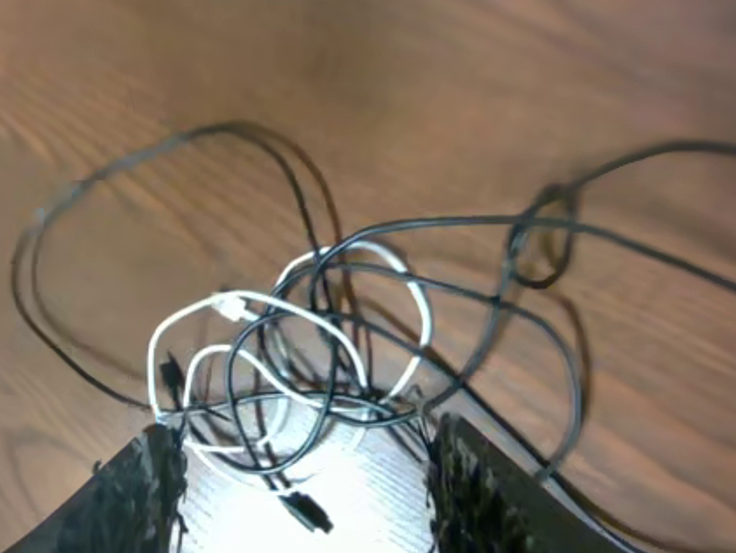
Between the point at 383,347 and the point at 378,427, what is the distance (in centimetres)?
4.9

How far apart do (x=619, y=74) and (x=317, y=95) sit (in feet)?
0.58

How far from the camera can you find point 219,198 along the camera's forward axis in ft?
1.29

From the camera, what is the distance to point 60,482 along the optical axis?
1.350ft

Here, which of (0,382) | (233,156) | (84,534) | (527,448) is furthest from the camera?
(0,382)

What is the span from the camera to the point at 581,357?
32.4 centimetres

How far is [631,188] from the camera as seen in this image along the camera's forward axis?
0.32 m

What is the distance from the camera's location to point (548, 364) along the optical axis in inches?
12.91

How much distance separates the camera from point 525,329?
33.2 cm

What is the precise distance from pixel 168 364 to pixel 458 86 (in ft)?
0.88

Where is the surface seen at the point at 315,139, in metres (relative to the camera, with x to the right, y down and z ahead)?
(-0.036, -0.091, 0.376)

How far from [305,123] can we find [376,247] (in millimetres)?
100

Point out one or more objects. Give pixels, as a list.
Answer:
- white cable (224, 349)

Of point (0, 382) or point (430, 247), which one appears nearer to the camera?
point (430, 247)

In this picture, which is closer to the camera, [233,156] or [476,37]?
[476,37]

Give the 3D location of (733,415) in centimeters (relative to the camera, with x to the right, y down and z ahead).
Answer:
(17.7, 6.8, 30.4)

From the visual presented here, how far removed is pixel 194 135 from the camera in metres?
0.40

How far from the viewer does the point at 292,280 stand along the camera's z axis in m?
0.37
